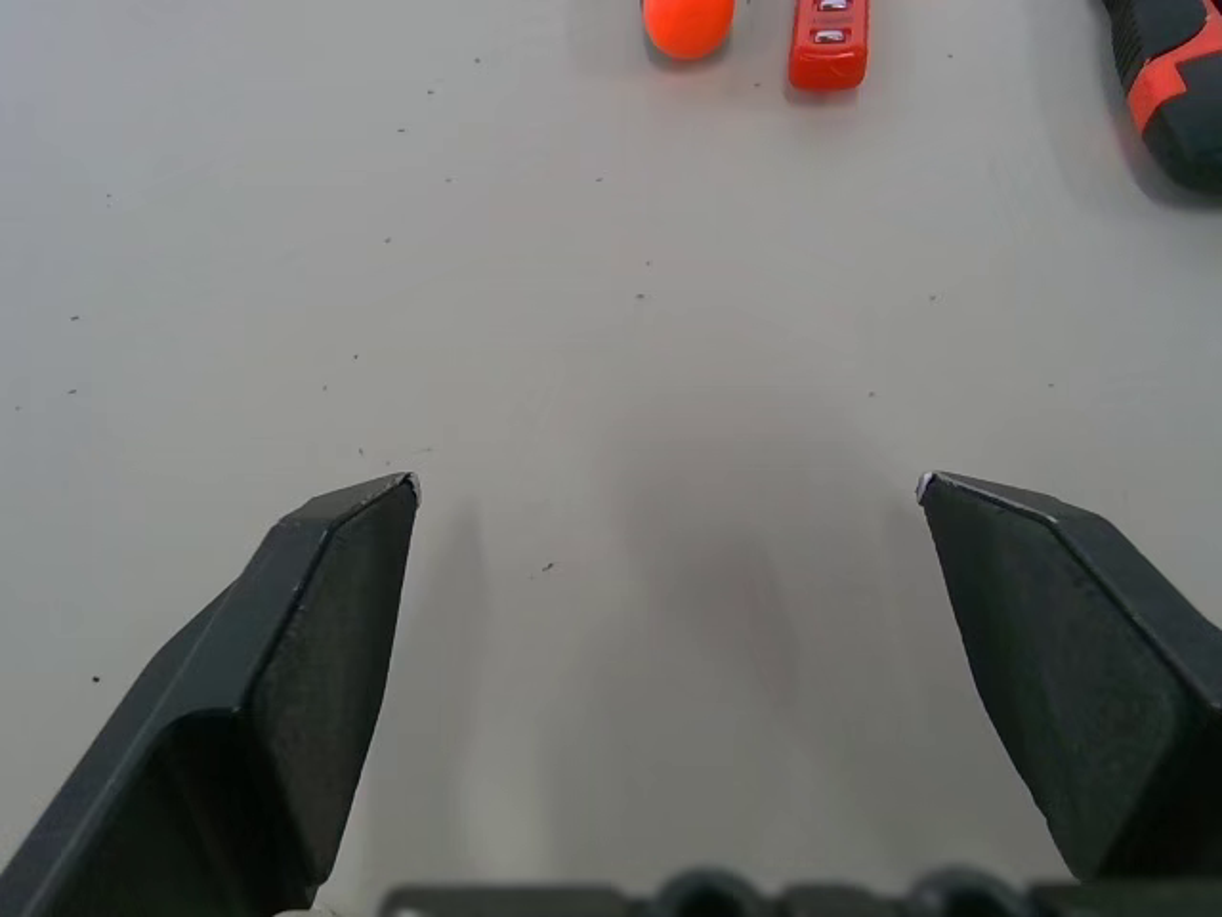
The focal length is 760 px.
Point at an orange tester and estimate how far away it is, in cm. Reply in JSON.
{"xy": [829, 48], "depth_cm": 16.2}
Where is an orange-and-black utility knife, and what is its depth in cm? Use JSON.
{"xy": [1165, 39], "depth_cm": 15.1}
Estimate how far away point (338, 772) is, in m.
0.073
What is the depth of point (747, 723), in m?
0.110
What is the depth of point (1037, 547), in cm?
7.6
